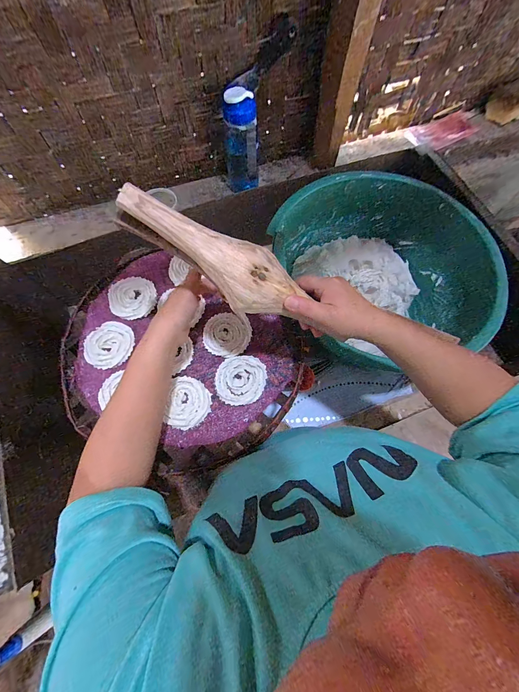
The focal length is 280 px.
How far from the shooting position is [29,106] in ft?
1.592

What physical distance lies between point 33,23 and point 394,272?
745 mm

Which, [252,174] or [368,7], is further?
[252,174]

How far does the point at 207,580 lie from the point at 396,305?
2.049 feet

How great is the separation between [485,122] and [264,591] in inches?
44.93

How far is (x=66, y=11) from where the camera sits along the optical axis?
396mm

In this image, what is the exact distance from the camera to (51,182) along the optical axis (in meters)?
0.618

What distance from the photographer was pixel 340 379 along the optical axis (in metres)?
0.641

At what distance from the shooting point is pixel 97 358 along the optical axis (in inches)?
17.63

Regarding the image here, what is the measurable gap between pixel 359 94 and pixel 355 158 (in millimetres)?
129

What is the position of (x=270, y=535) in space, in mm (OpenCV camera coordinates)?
(9, 166, 247)

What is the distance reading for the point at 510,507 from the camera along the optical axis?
0.671 feet

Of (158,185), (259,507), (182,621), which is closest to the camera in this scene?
(182,621)

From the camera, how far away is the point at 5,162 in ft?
1.817

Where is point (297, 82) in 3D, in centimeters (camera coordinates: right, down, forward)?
(7.8, -54.4, 58.3)

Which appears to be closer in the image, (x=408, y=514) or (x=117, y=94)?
(x=408, y=514)

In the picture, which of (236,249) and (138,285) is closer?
(236,249)

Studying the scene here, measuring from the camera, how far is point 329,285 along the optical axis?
12.80 inches

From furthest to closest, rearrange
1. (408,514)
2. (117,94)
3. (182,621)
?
(117,94), (408,514), (182,621)

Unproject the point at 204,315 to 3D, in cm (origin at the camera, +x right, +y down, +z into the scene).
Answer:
(-9.3, -5.1, 47.6)

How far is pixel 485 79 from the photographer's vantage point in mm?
730

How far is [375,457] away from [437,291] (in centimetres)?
53.6

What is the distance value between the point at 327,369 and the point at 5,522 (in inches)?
22.82
